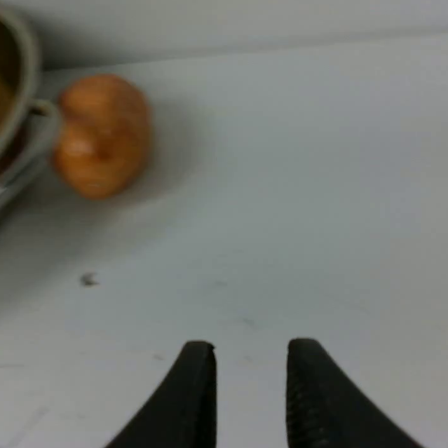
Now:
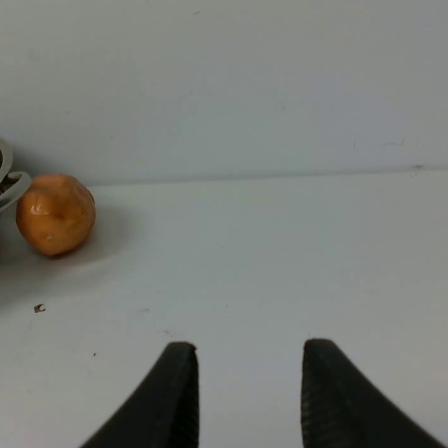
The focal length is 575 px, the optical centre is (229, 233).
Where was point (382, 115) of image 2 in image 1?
out of view
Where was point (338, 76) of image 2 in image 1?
out of view
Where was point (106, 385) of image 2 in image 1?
hidden
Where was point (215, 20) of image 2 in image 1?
out of view
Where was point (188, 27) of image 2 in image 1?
out of view
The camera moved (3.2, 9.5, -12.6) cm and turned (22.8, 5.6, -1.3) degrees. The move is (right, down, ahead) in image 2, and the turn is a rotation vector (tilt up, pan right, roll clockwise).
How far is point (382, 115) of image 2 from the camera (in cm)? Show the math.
Same point in image 1: out of view, so can't triangulate
Depth ≈ 52.7 cm
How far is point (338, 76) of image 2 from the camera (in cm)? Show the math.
Same point in image 1: out of view, so can't triangulate
Depth ≈ 50.6 cm
